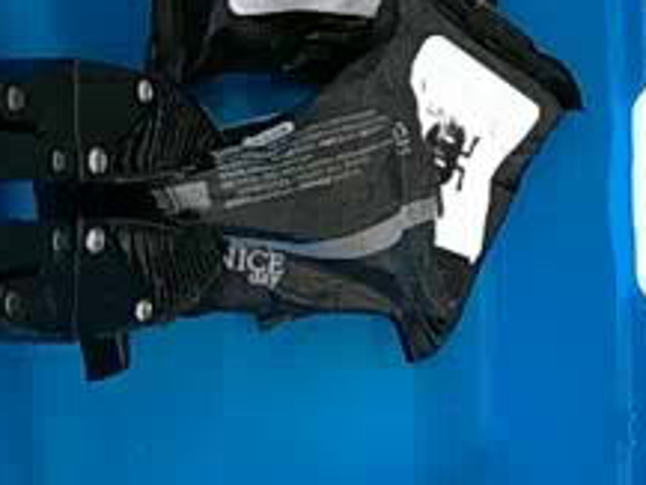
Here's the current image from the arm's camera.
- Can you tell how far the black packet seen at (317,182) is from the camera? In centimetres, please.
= 19.2
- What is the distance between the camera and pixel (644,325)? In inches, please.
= 9.2
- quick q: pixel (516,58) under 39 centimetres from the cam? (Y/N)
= Y.
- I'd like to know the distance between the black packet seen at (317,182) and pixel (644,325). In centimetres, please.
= 14.0
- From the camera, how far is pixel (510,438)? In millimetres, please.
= 278
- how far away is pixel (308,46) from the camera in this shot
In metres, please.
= 0.211
